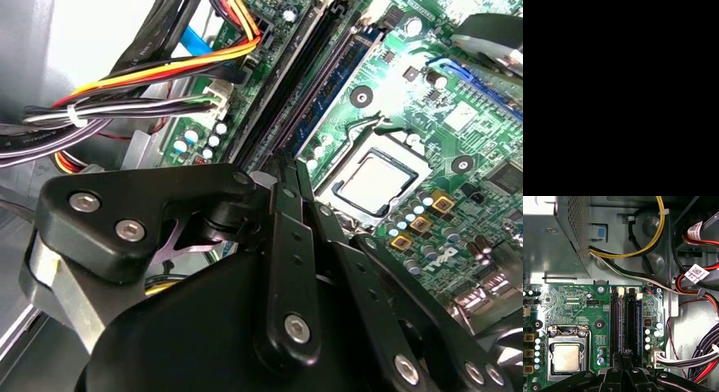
(1) How far away does the processor socket located at (566, 357) sit from the point where this was shot?
A: 28.2 cm B: 12.1 cm C: 18.5 cm D: 8.0 cm
Solution: C
(2) Give me the depth of pixel (545, 292).
A: 13.0 cm B: 19.4 cm C: 8.7 cm
Solution: B
(3) Pixel (717, 357) is how far from the camera?
A: 6.9 cm B: 15.0 cm C: 70.4 cm D: 32.5 cm
Solution: B
(4) From where the camera stands, is pixel (660, 284) or pixel (550, 254) closer?
A: pixel (550, 254) B: pixel (660, 284)
Solution: A
(5) What depth does the camera see pixel (628, 316) at?
A: 36.9 cm B: 5.3 cm C: 19.3 cm D: 10.1 cm
Solution: C
